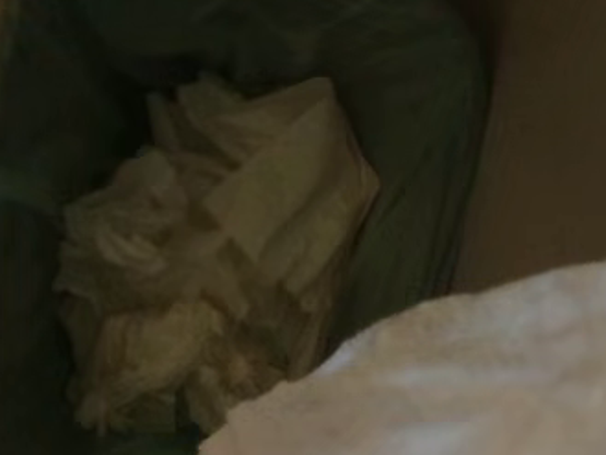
Query: Which of these is closer to the viewer: pixel (35, 13) or pixel (148, 126)?
A. pixel (35, 13) B. pixel (148, 126)
Result: A. pixel (35, 13)
Query: In this image, is pixel (43, 137) over 90 cm away from the camera?
A. Yes B. No
Result: B. No
Query: How far apart, point to point, are pixel (168, 347) and pixel (148, 126)?
A. 18.0 cm B. 34.6 cm C. 9.4 cm D. 4.9 cm
Result: A. 18.0 cm
Query: depth from camera for pixel (168, 347)
A. 142.7 cm B. 260.6 cm C. 78.1 cm D. 42.7 cm
Result: C. 78.1 cm
Query: Please tell me the depth of pixel (461, 247) as seen from the camera.
A. 130.5 cm B. 61.0 cm
Result: B. 61.0 cm
Query: What's the depth to pixel (314, 284)?
A. 205.2 cm B. 80.1 cm C. 328.5 cm D. 128.2 cm
Result: B. 80.1 cm
Query: I need to know if pixel (236, 349) is closer than 200 cm to the camera.
A. Yes B. No
Result: A. Yes
Query: How far does pixel (43, 137) sit from pixel (35, 13)?
A. 8.1 cm B. 5.3 cm
Result: A. 8.1 cm
